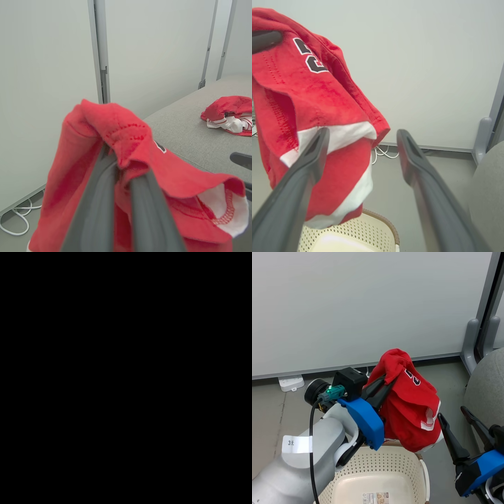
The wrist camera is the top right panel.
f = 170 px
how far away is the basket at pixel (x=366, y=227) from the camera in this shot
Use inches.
Depth: 19.5 in.
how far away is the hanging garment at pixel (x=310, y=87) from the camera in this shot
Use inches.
Depth: 4.5 in.
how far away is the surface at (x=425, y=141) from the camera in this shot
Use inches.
Depth: 32.0 in.
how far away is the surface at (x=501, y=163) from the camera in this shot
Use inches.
Depth: 15.4 in.
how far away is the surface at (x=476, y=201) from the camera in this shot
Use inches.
Depth: 17.9 in.
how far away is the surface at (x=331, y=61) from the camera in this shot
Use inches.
Depth: 5.4 in.
